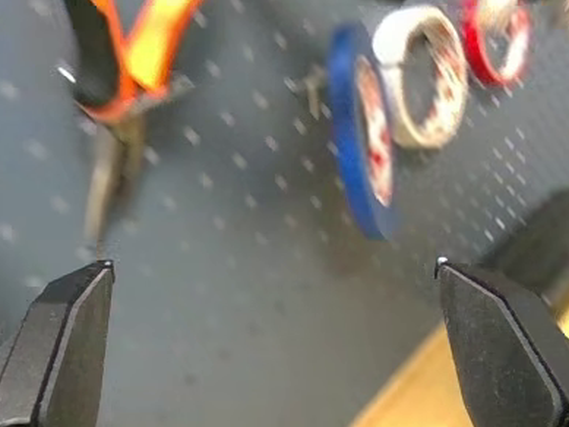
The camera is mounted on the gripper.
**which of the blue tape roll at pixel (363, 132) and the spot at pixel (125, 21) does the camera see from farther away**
The blue tape roll at pixel (363, 132) is the more distant one.

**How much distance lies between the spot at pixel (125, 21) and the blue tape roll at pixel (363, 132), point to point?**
It's about 13.6 cm.

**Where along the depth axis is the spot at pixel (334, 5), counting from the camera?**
Estimated at 36.5 cm.

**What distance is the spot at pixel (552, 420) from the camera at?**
8.3 cm.

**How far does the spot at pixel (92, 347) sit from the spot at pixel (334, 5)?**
About 30.6 cm apart.

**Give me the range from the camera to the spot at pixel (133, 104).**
The depth is 25.7 cm.

